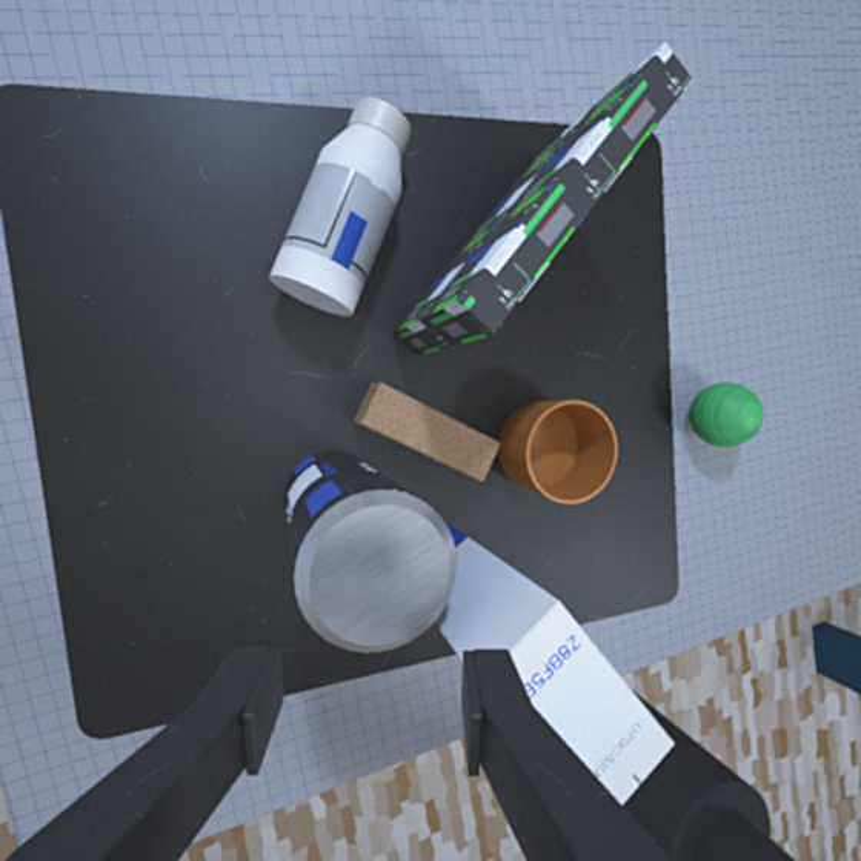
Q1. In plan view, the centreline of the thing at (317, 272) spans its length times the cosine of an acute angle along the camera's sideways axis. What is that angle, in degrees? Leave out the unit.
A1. 68

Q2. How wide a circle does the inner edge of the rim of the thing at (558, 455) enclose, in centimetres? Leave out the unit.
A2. 5.4

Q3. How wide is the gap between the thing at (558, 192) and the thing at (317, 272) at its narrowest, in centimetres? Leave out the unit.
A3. 2.6

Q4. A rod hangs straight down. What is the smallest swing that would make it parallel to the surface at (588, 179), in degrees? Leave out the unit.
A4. 90

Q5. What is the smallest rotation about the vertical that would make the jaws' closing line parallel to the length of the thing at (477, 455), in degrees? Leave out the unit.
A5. 25

